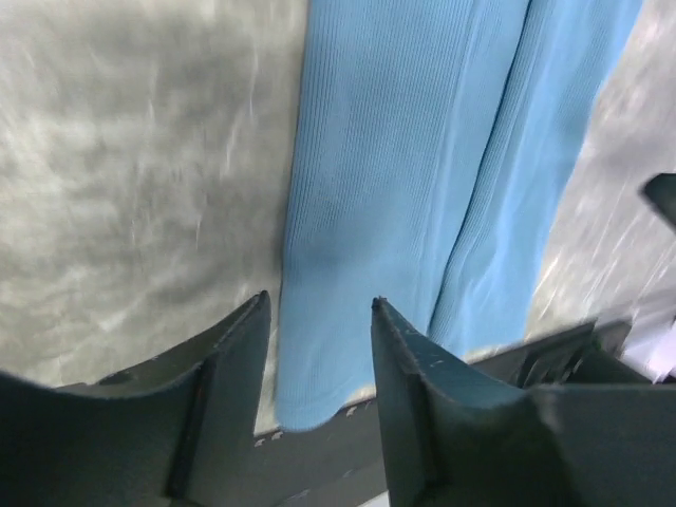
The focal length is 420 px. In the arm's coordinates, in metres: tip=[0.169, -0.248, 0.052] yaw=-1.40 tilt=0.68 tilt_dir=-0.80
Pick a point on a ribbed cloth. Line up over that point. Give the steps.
Ribbed cloth: pixel (445, 110)
Going straight down, the gripper lands at: (266, 253)
Error right in the picture: about 0.095 m
Error up in the picture: about 0.053 m
Picture right, in the arm's axes = (cos(yaw), sin(yaw)) = (cos(-1.40), sin(-1.40)) = (0.170, -0.985)
Picture up, in the arm's axes = (-sin(yaw), cos(yaw)) = (0.985, 0.170)
Move = error right * picture right + error up * picture up = 0.095 * (0.170, -0.985) + 0.053 * (0.985, 0.170) = (0.068, -0.085) m
New position = tip + move = (0.169, -0.248) + (0.068, -0.085) = (0.237, -0.333) m
Length of the move = sqrt(0.068^2 + (-0.085)^2) = 0.109 m
Lined up to begin with (within 0.02 m)? 0.109 >= 0.02, so no
